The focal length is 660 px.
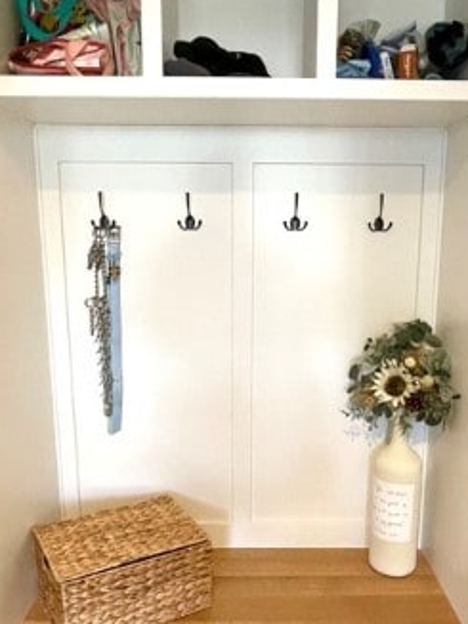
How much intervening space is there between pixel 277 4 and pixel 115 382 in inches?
42.7

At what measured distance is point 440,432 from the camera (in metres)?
1.82

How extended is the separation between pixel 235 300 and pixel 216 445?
0.44m

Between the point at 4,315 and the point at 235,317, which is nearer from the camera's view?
the point at 4,315

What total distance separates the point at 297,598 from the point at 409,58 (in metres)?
1.35

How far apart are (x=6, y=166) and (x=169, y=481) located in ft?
3.22

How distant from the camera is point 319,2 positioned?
1.31 meters

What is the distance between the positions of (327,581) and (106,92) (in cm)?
137

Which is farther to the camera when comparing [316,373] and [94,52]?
[316,373]

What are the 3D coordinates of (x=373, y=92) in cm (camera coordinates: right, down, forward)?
(28, -44, 135)

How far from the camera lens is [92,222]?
181 centimetres

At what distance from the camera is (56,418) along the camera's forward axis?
190 cm

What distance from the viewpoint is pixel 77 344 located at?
1.87 metres

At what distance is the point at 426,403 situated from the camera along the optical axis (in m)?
1.64

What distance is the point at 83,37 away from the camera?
1.44 metres

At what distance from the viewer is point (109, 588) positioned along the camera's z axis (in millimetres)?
1527

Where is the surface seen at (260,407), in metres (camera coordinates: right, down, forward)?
(0.08, 0.29, 1.90)

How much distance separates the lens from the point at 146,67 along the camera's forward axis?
135 cm

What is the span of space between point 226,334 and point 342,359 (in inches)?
13.5

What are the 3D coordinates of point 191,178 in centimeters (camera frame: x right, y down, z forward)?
(-11, -35, 179)
